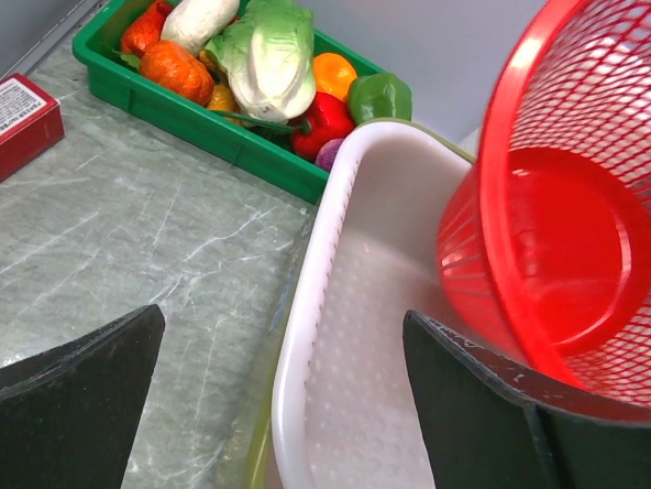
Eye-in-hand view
Q1. I need the approach-axis distance from the fingertips to the white perforated basket at (x=354, y=468). Use a full sentence.
A1. Ignoring sideways offset, the white perforated basket at (x=354, y=468) is ahead of the fingertips along the approach axis by 23 millimeters.

Q2. Test item: indicate whether the red basket at (x=544, y=236) is located left or right of the gripper. Use a full sentence.
A2. Relative to the gripper, the red basket at (x=544, y=236) is on the right.

Q3. sideways offset the white perforated basket at (x=354, y=468) vs gripper
Use a full sentence.
A3. For the fingers to line up with the white perforated basket at (x=354, y=468), the hand should shift 56 millimeters to the right.

Q4. What distance along the pointing axis separates the jaws from the red basket at (x=544, y=236)? Use a full sentence.
A4. The gripper's remaining advance to be level with the red basket at (x=544, y=236) is 140 millimeters.

